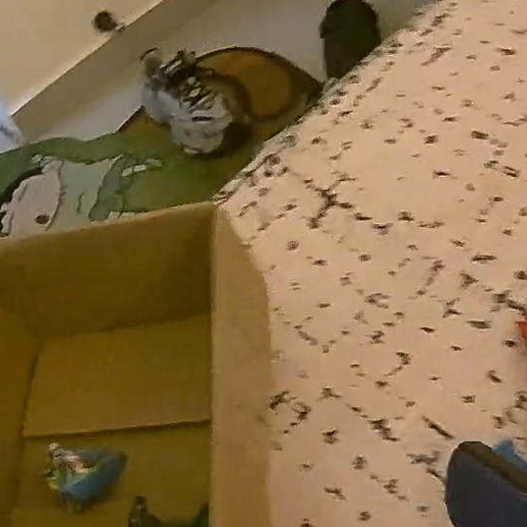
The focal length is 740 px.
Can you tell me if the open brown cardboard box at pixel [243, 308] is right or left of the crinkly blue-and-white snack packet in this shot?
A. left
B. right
B

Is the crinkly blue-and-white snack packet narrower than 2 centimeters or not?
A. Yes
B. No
B

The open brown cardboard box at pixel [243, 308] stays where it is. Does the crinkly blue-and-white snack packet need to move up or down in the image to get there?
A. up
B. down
A

